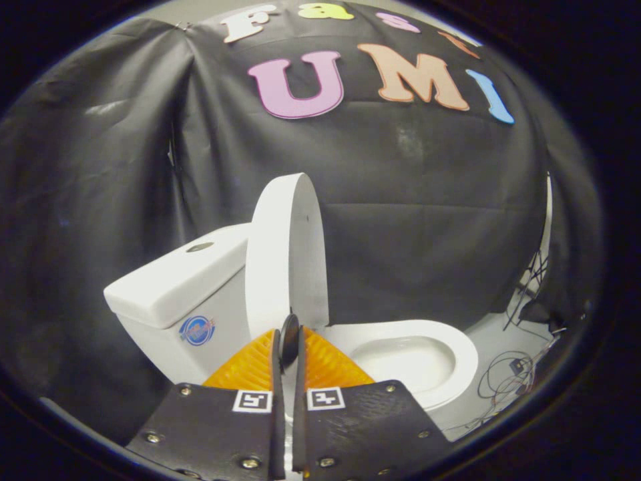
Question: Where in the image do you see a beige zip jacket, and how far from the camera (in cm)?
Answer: This photo doesn't show any beige zip jacket.

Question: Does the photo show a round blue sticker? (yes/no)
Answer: Yes

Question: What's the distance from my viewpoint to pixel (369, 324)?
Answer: Roughly 51.5 cm

